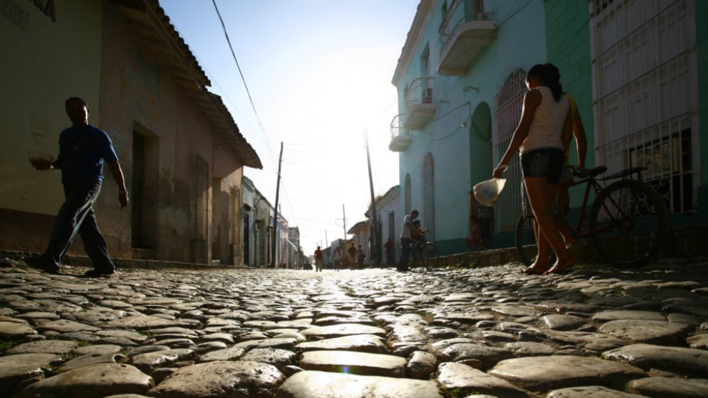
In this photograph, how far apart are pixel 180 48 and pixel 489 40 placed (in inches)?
257

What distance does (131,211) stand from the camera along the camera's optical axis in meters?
8.13

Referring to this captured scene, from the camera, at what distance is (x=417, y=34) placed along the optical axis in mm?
17031

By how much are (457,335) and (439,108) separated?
13.2 meters

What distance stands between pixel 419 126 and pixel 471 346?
1522cm

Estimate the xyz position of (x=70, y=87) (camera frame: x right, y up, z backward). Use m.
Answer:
(-3.73, 1.47, -6.28)

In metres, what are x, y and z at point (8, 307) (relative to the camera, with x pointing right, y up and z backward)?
(-1.91, -0.60, -2.64)

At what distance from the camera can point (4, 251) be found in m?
4.82

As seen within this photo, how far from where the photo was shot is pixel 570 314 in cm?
246

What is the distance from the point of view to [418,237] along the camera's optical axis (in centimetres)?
1127

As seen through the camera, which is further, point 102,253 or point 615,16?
point 615,16

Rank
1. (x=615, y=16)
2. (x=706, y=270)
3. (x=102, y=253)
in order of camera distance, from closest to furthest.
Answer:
1. (x=706, y=270)
2. (x=102, y=253)
3. (x=615, y=16)

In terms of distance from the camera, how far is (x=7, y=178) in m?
5.13

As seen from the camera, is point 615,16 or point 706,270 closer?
point 706,270

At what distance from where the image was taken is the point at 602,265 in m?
4.72

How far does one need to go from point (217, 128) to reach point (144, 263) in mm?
7096

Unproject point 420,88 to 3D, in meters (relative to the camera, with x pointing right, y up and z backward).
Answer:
(2.30, 3.83, -16.48)

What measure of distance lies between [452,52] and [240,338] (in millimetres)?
10331

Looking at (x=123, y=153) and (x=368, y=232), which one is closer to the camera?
(x=123, y=153)

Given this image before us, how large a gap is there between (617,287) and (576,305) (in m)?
0.68

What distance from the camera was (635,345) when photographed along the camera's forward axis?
1.67 meters

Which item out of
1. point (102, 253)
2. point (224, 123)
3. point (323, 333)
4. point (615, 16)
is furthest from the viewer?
point (224, 123)

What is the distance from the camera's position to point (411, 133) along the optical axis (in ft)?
61.0
